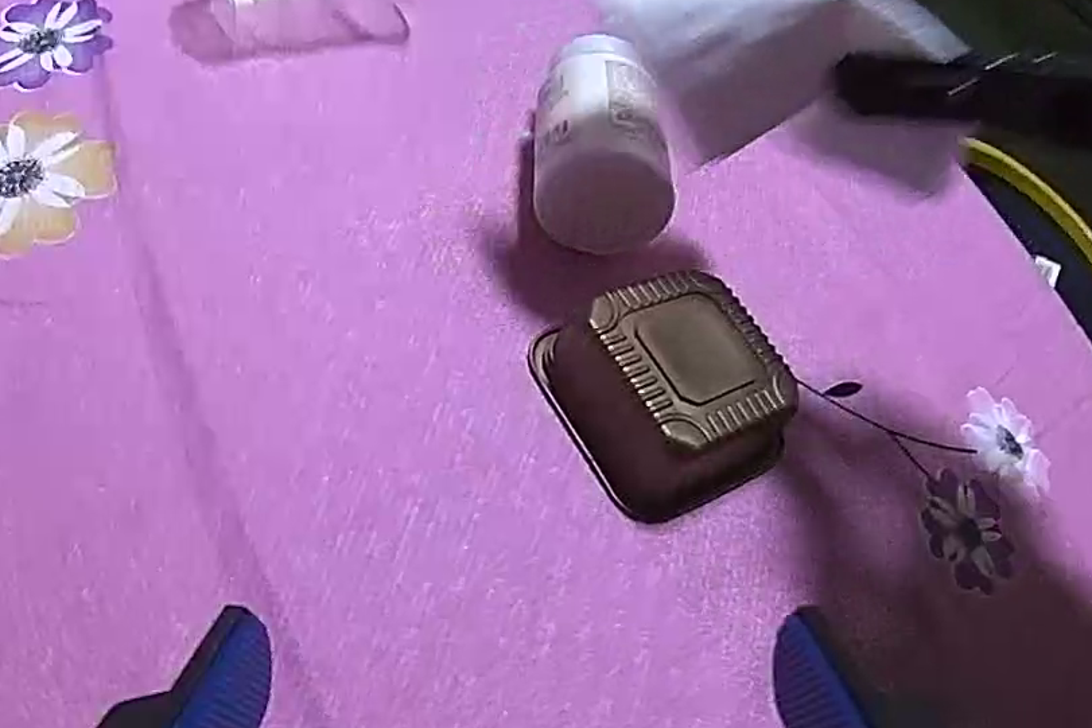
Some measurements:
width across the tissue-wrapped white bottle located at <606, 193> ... 4.5 centimeters.
